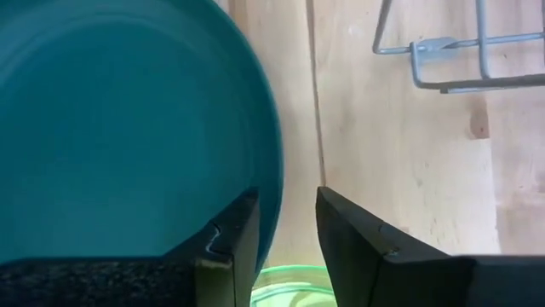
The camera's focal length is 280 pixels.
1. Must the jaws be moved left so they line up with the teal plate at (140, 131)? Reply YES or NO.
YES.
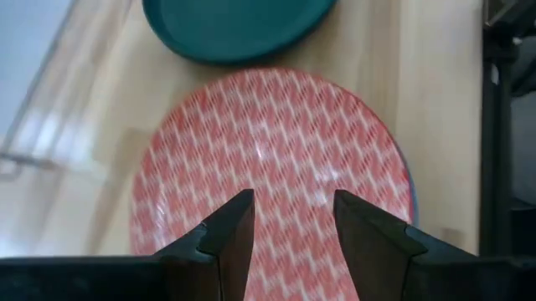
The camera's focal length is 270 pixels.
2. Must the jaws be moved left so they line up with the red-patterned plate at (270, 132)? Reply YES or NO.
YES.
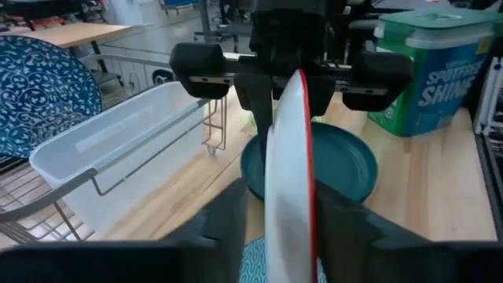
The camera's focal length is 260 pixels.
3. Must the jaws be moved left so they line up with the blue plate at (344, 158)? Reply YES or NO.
NO.
